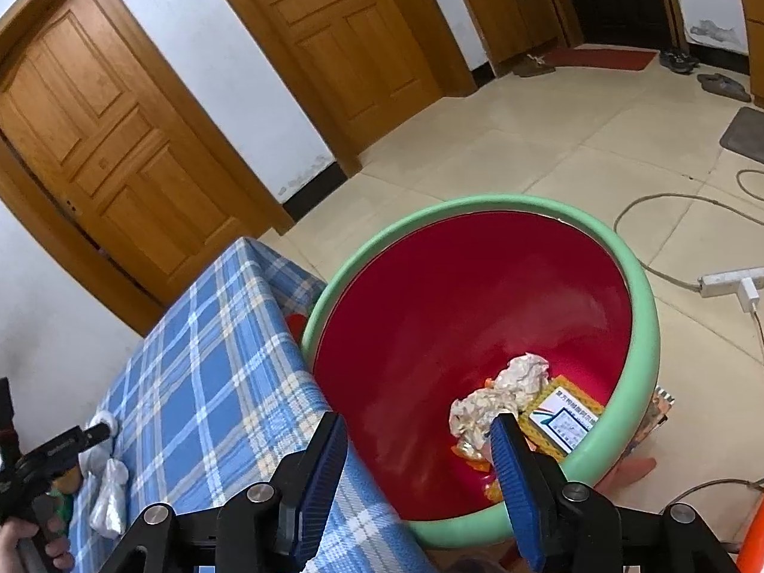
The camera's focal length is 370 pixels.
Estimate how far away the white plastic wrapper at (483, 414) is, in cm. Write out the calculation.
True size ≈ 13.7 cm
Opposite edges: (458, 449), (529, 353)
Size in the image = sqrt((529 - 458)^2 + (449 - 353)^2) = 119 px
Distance from the camera = focal length * true size / size in the image = 370 * 13.7 / 119 = 42.6 cm
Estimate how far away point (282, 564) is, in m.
0.062
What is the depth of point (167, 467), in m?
0.229
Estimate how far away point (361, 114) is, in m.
1.823
